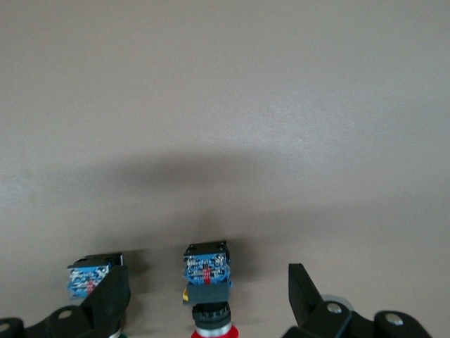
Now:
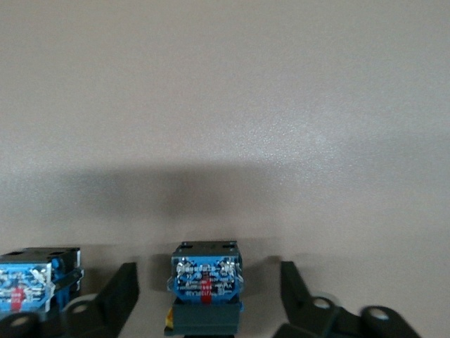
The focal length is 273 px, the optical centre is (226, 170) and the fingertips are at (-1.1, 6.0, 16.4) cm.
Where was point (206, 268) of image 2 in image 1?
[205, 262]
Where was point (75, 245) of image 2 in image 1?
[118, 251]
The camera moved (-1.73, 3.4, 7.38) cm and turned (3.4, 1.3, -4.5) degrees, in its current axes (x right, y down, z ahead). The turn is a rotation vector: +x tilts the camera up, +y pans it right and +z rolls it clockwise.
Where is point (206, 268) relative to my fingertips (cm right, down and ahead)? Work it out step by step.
In image 1: (205, 262)
Lens distortion: small
Without the rotation = (205, 262) rotated by (-3.4, -1.3, 4.5) degrees = (190, 278)
Disparity in x = 190 - 206 = -16 px
Pixels from centre = 190 - 226 = -36 px
Depth = (focal length * move right - pixels from centre * move ahead) / disparity = (273 * (-1.73) - (-36) * 7.38) / (-16) = (-472.29 - (-265.68)) / (-16) = -206.61 / (-16) = 12.9 cm
Right of the camera = (x - centre x) * depth / focal length = (206 - 226) * 12.9 / 273 = -0.9 cm
Down from the camera = (y - centre y) * depth / focal length = (268 - 170) * 12.9 / 273 = 4.6 cm
Offset = (right, down, depth) - fingertips = (-0.9, 4.6, 12.9) - (-1.1, 6.0, 16.4) = (0.2, -1.4, -3.5) cm
Is that point where the fingertips would close? maybe
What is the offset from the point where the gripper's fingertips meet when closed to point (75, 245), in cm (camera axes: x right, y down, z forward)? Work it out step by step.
In image 1: (118, 251)
Lens distortion: small
Without the rotation = (118, 251) rotated by (-3.4, -1.3, 4.5) degrees = (102, 261)
Disparity in x = 102 - 75 = 27 px
Pixels from centre = 102 - 226 = -124 px
Depth = (focal length * move right - pixels from centre * move ahead) / disparity = (273 * (-1.73) - (-124) * 7.38) / 27 = (-472.29 - (-915.12)) / 27 = 442.83 / 27 = 16.4 cm
Right of the camera ≈ -9.2 cm
Down from the camera ≈ 4.6 cm
Offset = (right, down, depth) - fingertips = (-9.2, 4.6, 16.4) - (-1.1, 6.0, 16.4) = (-8.1, -1.4, 0.0) cm
Is that point where the fingertips would close? no
